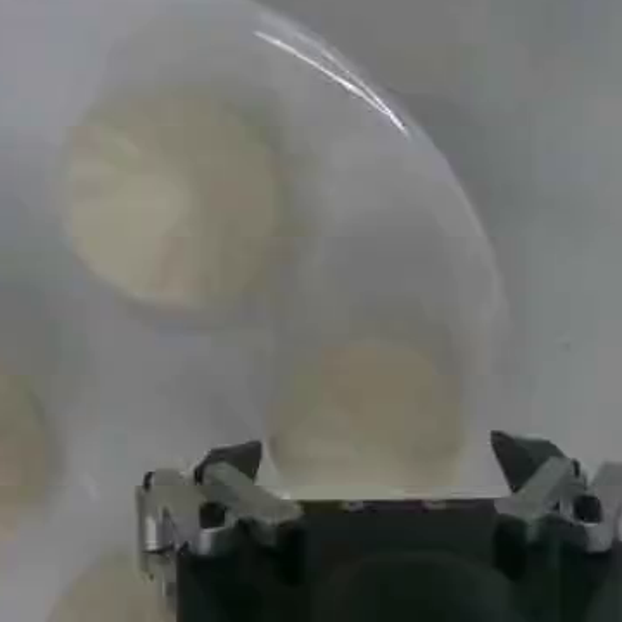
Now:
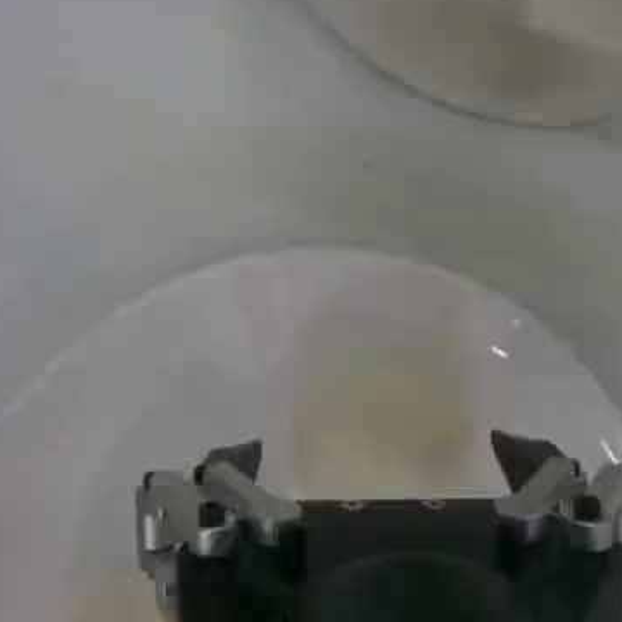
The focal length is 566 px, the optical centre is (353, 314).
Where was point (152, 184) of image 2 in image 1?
out of view
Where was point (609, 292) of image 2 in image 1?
[439, 61]
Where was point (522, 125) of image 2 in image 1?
out of view
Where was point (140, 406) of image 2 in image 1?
out of view
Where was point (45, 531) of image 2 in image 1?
out of view
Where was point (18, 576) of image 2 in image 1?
out of view
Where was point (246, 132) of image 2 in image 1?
out of view
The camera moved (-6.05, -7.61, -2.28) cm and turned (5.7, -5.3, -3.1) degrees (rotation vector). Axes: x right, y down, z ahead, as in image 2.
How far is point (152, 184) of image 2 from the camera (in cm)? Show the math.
Match in image 1: out of view, so can't triangulate
Estimated depth ~ 23.7 cm
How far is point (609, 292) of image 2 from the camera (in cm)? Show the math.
Match in image 1: (439, 61)
Lens distortion: small
Corrected for the turn = (439, 61) rotated by (-5.7, 5.3, 3.1) degrees = (501, 128)
Shift in y = 128 - 292 = -164 px
Pixels from centre = 128 - 314 = -186 px
Depth = (focal length * move down - pixels from centre * move ahead) / shift = (566 * (-7.61) - (-186) * (-2.28)) / (-164) = (-4307.26 - 424.08) / (-164) = -4731.34 / (-164) = 28.8 cm
